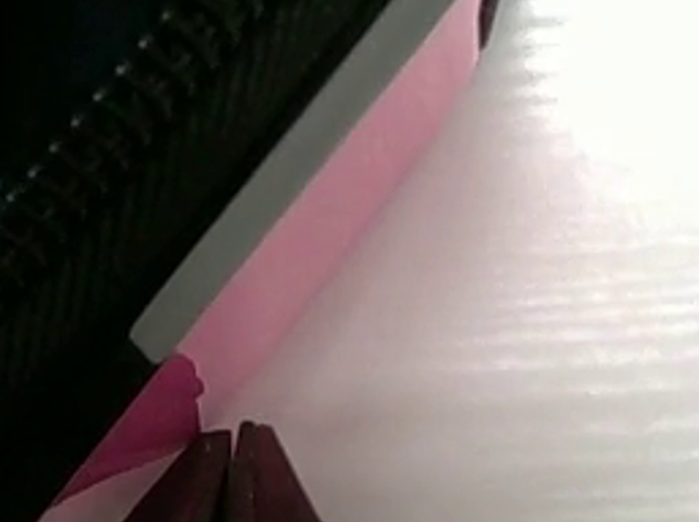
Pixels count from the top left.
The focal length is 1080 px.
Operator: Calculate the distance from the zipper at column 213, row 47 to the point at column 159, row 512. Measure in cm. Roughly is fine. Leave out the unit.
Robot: 5
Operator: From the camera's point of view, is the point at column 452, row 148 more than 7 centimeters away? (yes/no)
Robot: yes
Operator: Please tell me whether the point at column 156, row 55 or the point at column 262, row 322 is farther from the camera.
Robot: point at column 262, row 322
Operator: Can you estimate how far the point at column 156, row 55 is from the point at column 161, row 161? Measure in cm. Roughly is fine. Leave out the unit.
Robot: 1
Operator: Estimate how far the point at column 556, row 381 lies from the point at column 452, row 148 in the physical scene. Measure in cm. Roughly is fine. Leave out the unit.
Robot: 4
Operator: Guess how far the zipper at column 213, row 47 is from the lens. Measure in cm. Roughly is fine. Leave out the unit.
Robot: 10
